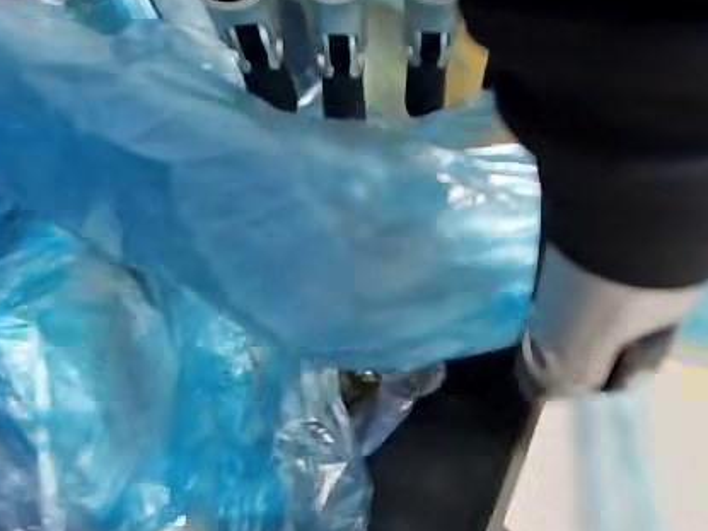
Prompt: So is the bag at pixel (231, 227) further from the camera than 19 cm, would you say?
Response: no

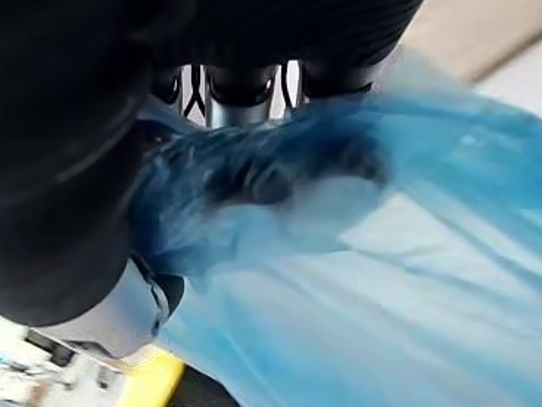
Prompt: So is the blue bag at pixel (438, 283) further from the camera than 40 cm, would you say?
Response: no

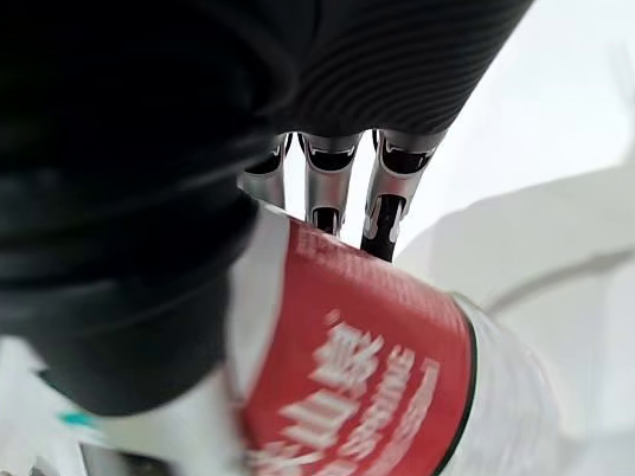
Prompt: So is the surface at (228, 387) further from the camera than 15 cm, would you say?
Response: no

